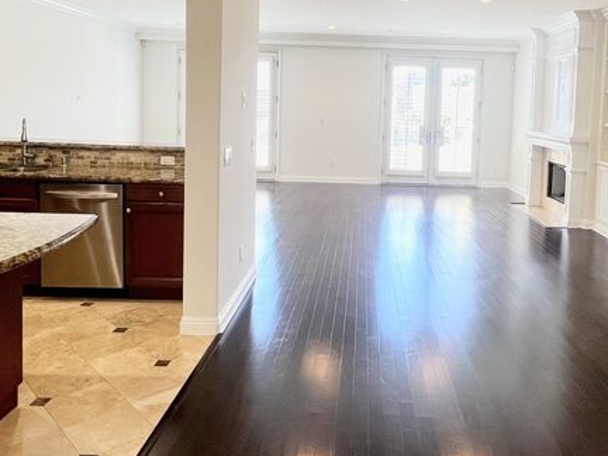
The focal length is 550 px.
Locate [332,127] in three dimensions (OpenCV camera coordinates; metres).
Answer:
(0.58, -1.93, 10.10)

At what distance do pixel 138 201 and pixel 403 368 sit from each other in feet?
7.40

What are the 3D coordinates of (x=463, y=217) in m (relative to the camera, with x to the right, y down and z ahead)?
(2.26, -0.18, 7.47)

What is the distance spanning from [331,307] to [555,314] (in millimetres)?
1652

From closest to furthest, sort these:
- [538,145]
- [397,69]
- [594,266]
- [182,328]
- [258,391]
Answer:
1. [258,391]
2. [182,328]
3. [594,266]
4. [538,145]
5. [397,69]

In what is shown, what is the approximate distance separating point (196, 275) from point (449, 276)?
91.9 inches

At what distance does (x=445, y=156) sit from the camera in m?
10.1

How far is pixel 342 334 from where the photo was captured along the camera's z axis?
3.70 meters

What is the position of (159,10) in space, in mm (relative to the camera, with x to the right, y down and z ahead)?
(-2128, -3302, 8127)

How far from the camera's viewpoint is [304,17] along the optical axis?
25.0 feet

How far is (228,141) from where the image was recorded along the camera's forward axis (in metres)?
3.67

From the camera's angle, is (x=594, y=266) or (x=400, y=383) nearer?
(x=400, y=383)

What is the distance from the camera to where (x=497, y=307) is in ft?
13.6

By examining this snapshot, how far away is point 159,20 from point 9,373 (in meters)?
7.72

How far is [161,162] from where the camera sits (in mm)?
4378

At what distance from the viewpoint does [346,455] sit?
249cm

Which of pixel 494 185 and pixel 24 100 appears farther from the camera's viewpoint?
pixel 494 185

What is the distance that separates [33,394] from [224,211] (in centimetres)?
136

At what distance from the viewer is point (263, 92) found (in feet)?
33.2

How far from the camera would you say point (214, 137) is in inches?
136

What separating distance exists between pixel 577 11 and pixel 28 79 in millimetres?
6927

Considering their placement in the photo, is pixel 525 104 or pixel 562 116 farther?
pixel 525 104

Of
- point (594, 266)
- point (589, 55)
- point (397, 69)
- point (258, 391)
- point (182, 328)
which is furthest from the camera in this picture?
point (397, 69)
